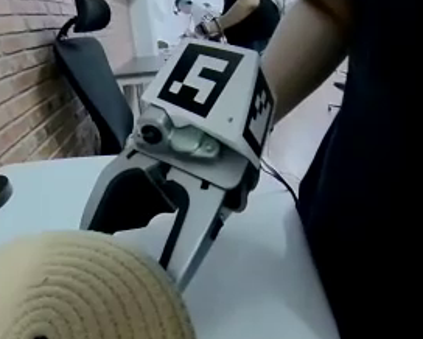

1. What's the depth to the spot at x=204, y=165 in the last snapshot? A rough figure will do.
Approximately 18 centimetres
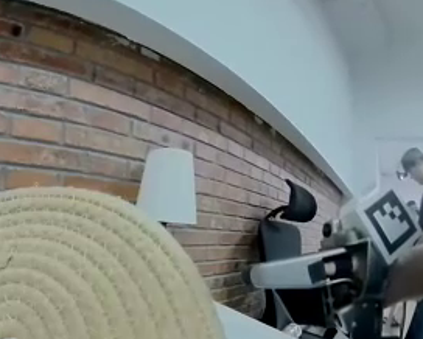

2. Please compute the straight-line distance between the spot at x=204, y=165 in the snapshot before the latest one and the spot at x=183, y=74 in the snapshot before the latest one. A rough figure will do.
Approximately 7 centimetres
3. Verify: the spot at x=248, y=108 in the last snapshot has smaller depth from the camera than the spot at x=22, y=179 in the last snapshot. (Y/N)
N
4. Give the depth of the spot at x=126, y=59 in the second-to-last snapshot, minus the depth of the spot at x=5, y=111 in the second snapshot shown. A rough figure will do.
167 centimetres
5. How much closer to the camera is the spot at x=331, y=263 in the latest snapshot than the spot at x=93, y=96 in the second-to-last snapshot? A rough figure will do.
56 centimetres
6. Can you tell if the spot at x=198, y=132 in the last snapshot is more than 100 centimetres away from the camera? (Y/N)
N
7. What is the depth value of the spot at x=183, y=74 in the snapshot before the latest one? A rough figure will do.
Approximately 18 centimetres
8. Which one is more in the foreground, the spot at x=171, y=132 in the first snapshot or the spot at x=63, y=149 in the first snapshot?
The spot at x=171, y=132 in the first snapshot
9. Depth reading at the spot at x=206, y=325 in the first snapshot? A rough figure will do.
Approximately 20 centimetres
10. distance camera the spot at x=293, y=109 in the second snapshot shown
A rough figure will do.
Approximately 115 centimetres
